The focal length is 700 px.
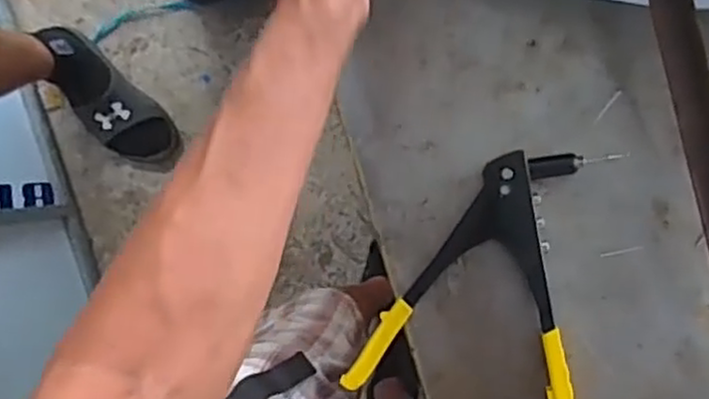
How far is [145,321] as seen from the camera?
0.35 m

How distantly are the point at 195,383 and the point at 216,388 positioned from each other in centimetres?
1.5

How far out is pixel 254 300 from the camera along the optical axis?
0.39 m

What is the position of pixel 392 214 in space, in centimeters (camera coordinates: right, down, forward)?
(3.4, 1.3, 59.7)

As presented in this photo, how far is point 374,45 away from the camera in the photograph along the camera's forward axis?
614 mm

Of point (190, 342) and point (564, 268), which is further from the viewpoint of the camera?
point (564, 268)

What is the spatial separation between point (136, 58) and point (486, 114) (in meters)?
0.97

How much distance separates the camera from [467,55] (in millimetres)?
589

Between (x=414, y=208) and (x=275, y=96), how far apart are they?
0.23 metres

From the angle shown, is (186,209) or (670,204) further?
(670,204)

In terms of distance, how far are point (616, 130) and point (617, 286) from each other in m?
0.13

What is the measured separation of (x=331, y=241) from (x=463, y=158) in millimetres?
793

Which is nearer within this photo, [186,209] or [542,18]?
[186,209]

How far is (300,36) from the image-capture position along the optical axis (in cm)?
40.1

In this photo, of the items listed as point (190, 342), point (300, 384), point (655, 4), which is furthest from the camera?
point (300, 384)

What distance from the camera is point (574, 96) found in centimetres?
57.4

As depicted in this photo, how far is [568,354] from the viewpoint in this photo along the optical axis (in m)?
0.57

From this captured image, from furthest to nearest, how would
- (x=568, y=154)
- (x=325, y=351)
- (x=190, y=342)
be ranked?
1. (x=325, y=351)
2. (x=568, y=154)
3. (x=190, y=342)

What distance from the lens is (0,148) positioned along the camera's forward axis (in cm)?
133.9

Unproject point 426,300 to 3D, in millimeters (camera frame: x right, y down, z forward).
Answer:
(62, 86, 593)

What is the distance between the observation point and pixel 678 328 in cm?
56.5

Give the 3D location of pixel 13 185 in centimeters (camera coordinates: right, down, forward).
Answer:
(-56.1, -1.5, 135.0)

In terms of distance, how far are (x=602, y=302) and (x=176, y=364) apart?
367 mm
